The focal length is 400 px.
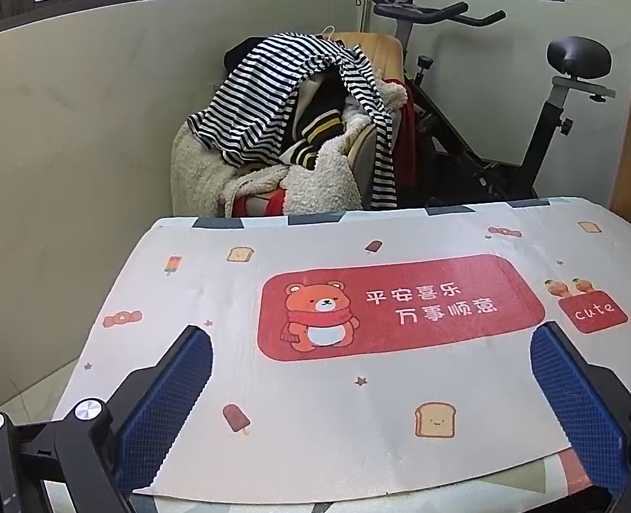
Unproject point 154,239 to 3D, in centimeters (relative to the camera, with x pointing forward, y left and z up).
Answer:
(70.1, 30.4, 2.6)

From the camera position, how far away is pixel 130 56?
938 millimetres

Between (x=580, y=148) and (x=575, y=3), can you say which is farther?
(x=580, y=148)

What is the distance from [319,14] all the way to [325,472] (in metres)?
1.547

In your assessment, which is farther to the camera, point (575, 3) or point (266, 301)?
point (575, 3)

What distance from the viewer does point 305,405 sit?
0.399 metres

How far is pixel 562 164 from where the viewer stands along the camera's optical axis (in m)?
1.221

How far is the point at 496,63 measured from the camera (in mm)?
1232

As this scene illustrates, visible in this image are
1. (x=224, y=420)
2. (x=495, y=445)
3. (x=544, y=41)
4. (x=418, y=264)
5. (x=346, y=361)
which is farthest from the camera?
(x=544, y=41)

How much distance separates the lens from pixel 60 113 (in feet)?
2.795

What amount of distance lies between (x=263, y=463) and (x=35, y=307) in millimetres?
1016

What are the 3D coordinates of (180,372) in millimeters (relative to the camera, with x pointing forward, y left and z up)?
(99, 37, -32)

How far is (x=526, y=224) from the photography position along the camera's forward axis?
662 mm

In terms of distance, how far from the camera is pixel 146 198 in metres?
1.150

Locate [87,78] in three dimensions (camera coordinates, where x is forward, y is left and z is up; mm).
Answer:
(868, 641, 455)

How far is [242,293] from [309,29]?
3.994 feet

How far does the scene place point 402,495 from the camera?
30.1cm

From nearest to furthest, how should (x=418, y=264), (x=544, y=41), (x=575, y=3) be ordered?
(x=418, y=264) < (x=575, y=3) < (x=544, y=41)

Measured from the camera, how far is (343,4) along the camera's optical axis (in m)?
1.432

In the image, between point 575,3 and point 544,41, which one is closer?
point 575,3

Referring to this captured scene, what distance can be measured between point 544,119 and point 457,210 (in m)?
0.572

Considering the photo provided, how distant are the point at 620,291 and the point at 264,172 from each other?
84.6 centimetres

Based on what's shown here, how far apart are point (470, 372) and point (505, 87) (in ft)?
4.099
